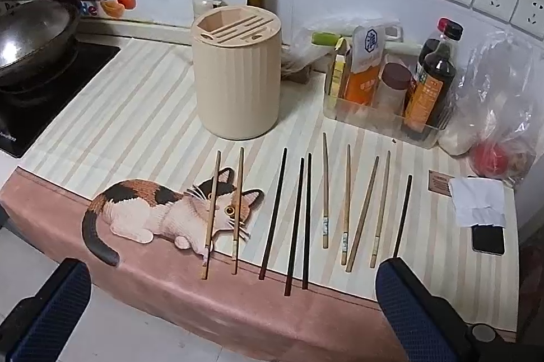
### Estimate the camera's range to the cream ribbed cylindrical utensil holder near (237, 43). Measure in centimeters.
About 47.4 centimeters

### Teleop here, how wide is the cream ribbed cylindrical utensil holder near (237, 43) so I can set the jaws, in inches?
About 5.5 inches

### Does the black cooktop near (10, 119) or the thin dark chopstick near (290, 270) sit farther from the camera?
The black cooktop

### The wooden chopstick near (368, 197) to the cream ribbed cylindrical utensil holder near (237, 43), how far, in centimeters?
About 32.3 centimeters

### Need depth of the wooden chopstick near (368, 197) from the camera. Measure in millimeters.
About 531 millimeters

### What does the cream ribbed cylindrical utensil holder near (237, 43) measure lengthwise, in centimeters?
About 23.7 centimeters

